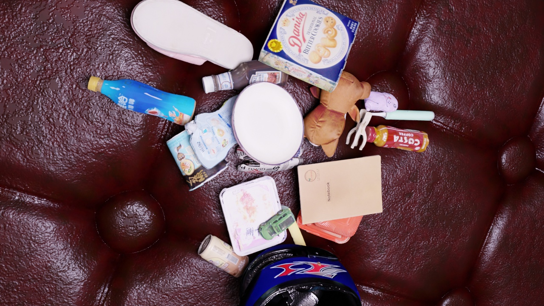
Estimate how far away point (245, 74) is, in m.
0.86
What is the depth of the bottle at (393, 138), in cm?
102.4
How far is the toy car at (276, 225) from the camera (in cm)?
91.9
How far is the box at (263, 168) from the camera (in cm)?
94.0
